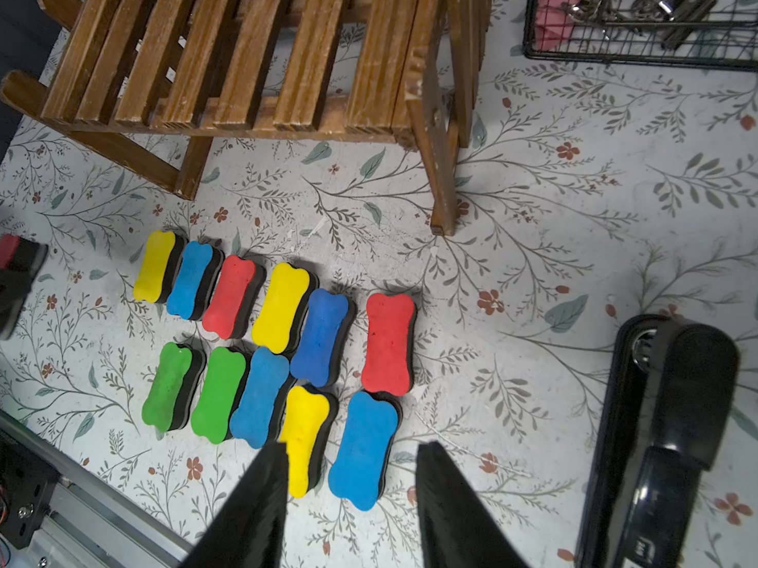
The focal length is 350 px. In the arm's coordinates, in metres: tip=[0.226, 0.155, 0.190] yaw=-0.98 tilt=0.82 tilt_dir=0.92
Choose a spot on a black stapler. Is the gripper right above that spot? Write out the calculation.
Black stapler: pixel (661, 440)
Where the gripper would land: (436, 407)
Offset right in the picture: about 0.117 m
Offset up in the picture: about -0.006 m
Picture right, in the arm's axes = (cos(yaw), sin(yaw)) = (cos(-0.98), sin(-0.98)) = (0.557, -0.830)
Picture up, in the arm's axes = (-sin(yaw), cos(yaw)) = (0.830, 0.557)
Move = offset right * picture right + offset up * picture up = 0.117 * (0.557, -0.830) + (-0.006) * (0.830, 0.557) = (0.060, -0.100) m
Goal = tip + move = (0.226, 0.155) + (0.060, -0.100) = (0.286, 0.055) m
Distance to move = sqrt(0.060^2 + (-0.100)^2) = 0.117 m
Lined up (within 0.02 m)? 0.117 >= 0.02, so no
